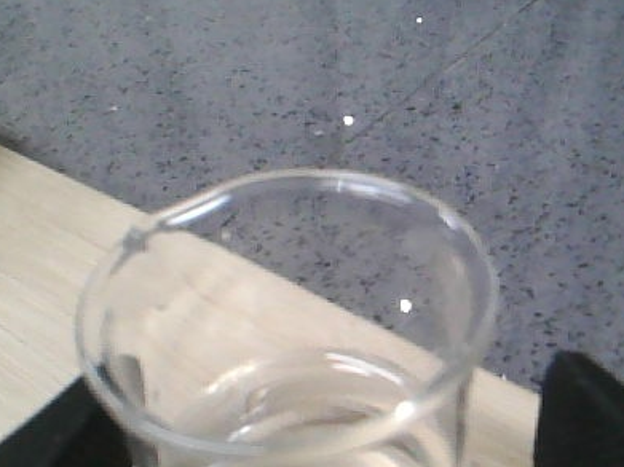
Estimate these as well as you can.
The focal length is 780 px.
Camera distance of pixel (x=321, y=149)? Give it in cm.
Roughly 26.9 cm from the viewpoint.
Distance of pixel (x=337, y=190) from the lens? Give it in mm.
About 114 mm.
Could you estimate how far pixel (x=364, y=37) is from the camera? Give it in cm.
Close to 34.4 cm.
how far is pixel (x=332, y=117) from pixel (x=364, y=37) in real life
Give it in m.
That's roughly 0.074 m.
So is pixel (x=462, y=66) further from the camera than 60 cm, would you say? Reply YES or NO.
NO.
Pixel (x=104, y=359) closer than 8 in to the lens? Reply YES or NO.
YES.
